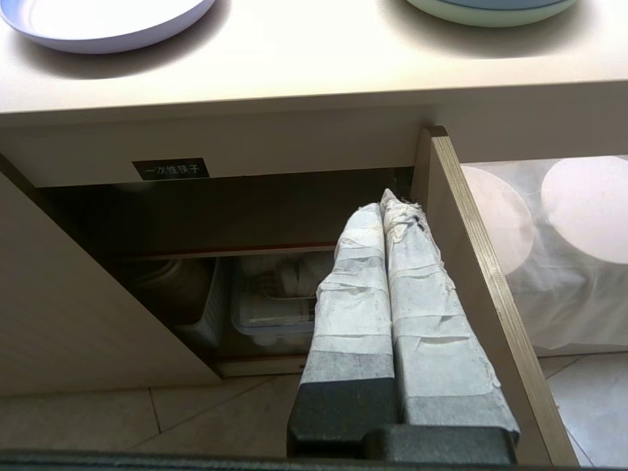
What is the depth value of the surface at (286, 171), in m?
0.438 meters.

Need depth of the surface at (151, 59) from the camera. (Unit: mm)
376 millimeters.

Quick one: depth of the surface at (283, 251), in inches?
30.5 inches.

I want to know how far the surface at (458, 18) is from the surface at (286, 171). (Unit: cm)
21.0 centimeters.

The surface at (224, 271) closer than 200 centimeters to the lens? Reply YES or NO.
YES.

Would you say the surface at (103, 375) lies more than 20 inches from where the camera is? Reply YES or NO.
YES.

